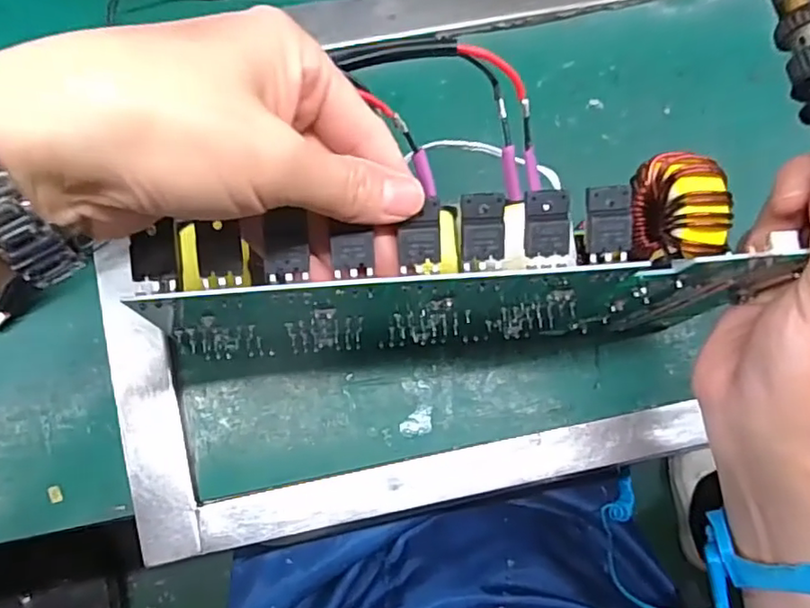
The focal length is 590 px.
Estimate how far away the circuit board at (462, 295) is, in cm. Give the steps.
Endpoints: (126, 300), (807, 258)
Real size ≈ 30.4 cm
Apparent size = √((807 - 126)² + (300 - 258)²) = 682 px
Distance = focal length × real size / apparent size = 590 × 30.4 / 682 = 26.3 cm
